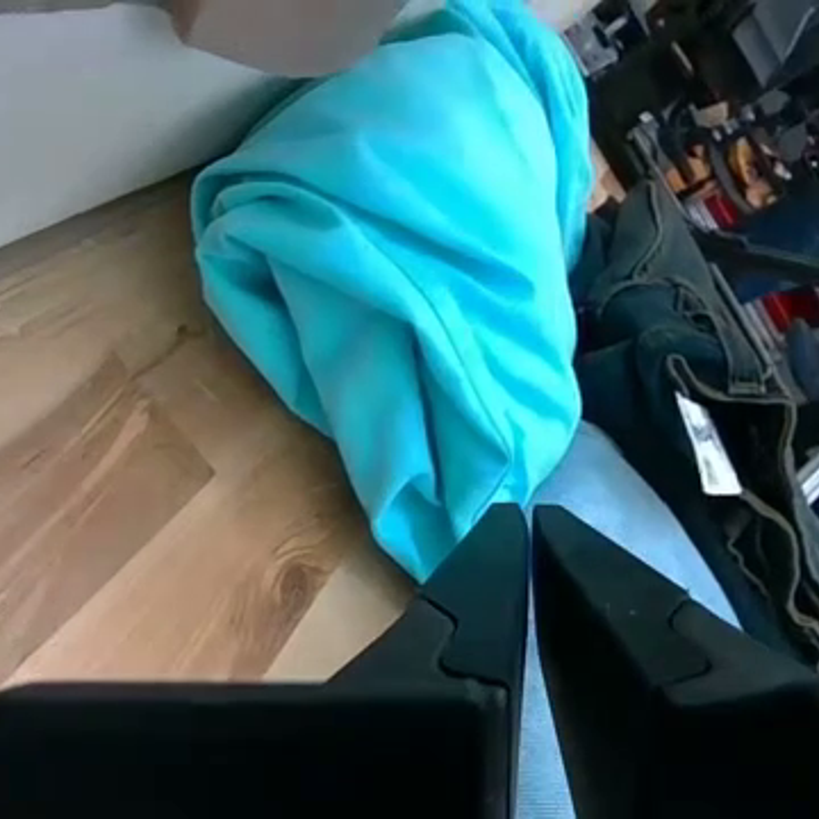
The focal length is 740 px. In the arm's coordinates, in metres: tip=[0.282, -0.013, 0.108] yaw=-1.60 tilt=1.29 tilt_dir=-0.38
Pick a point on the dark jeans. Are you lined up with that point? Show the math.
Dark jeans: pixel (665, 349)
Going straight down, the gripper lands at: (172, 699)
Gap right in the image ≈ 0.078 m
Gap up in the image ≈ 0.109 m
Image right, in the arm's axes = (cos(yaw), sin(yaw)) = (cos(-1.60), sin(-1.60)) = (-0.029, -1.000)
Image up, in the arm's axes = (-sin(yaw), cos(yaw)) = (1.000, -0.029)
Move = gap right × image right + gap up × image up = 0.078 × (-0.029, -1.000) + 0.109 × (1.000, -0.029) = (0.107, -0.081) m
New position = tip + move = (0.282, -0.013) + (0.107, -0.081) = (0.389, -0.094) m
Length of the move = √(0.107² + (-0.081)²) = 0.134 m
Lined up (within 0.02 m)? 0.134 ≥ 0.02, so no
